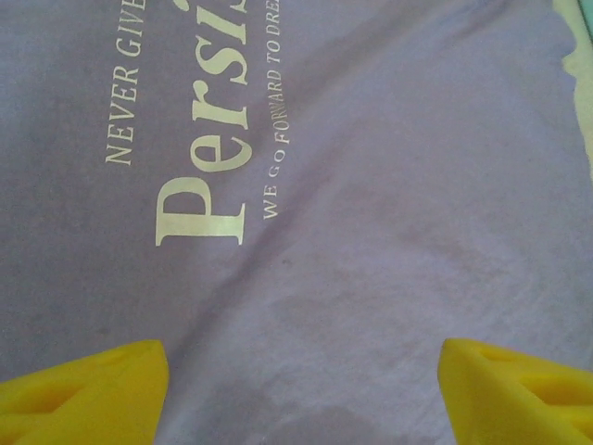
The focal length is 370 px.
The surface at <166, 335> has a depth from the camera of 6.7in.
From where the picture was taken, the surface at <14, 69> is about 6.4in away.
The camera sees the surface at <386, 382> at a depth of 8.8in.
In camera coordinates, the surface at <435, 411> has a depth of 9.3in.
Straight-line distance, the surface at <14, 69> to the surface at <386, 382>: 10.0in.
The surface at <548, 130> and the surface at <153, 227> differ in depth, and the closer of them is the surface at <153, 227>.
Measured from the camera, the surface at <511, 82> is 14.2in away.
